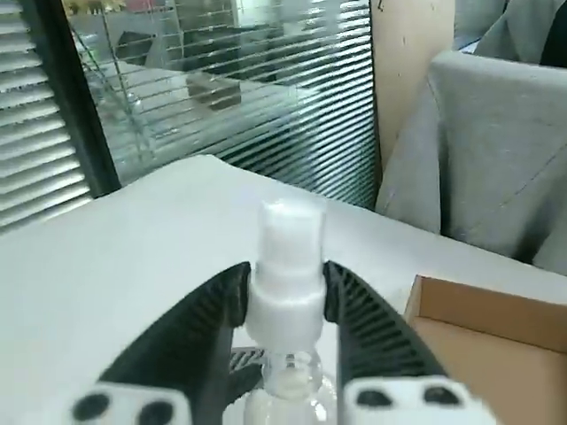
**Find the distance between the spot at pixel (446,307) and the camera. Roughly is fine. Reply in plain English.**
Around 15 inches.

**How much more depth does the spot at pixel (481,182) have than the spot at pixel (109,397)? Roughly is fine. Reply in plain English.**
The gap is 15 inches.

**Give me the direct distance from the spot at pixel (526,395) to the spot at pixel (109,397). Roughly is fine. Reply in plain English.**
Approximately 14 inches.

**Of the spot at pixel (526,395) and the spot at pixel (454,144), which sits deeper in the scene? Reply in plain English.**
The spot at pixel (454,144), I'd say.

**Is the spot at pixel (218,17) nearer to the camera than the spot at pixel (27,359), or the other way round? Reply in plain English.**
I'd say the spot at pixel (27,359).

